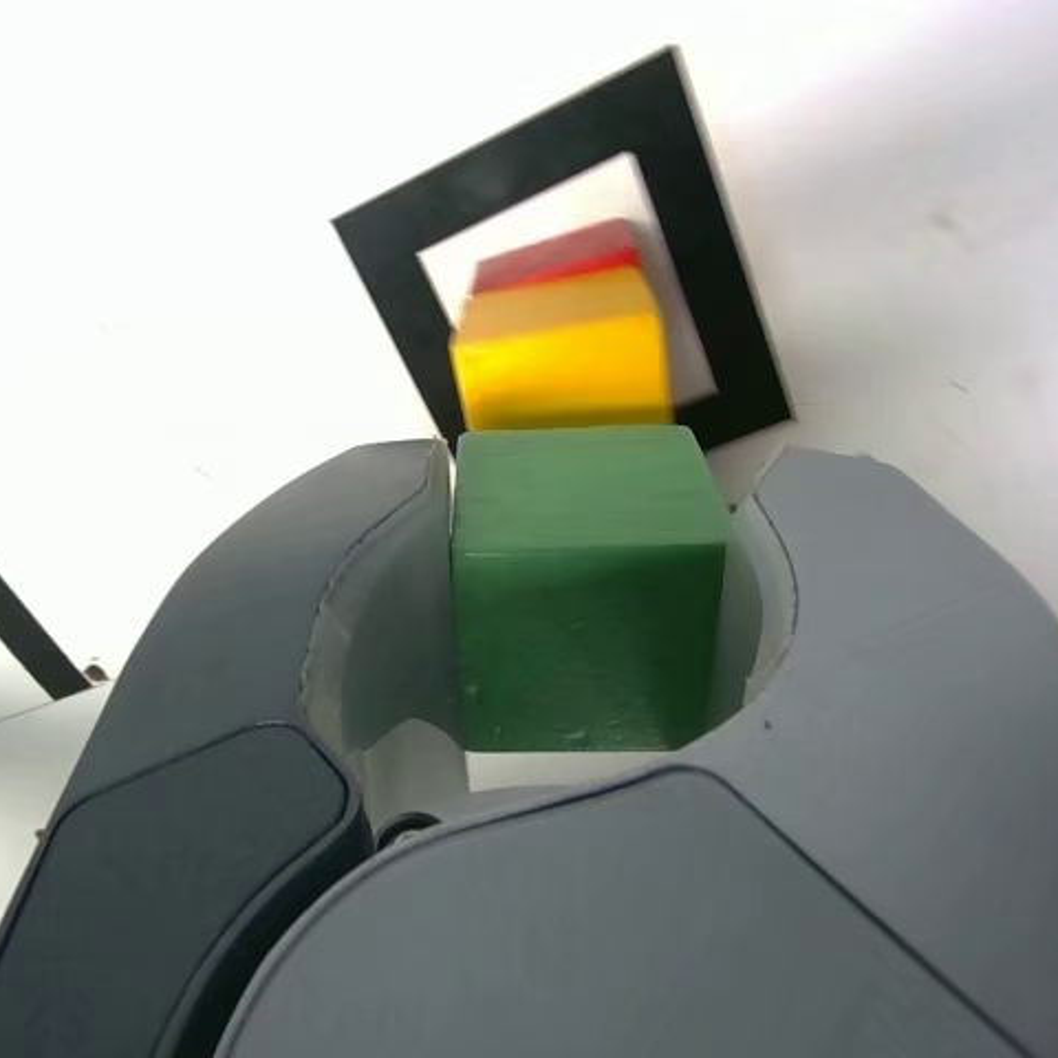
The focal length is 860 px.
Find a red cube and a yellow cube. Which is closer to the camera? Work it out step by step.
Red cube: pixel (554, 256), depth ≈ 21.5 cm
Yellow cube: pixel (558, 369), depth ≈ 16.8 cm
Depths: 16.8 < 21.5
Closer: yellow cube
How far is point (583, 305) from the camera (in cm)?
17.6
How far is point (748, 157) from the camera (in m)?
0.218
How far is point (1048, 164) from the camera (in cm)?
21.1
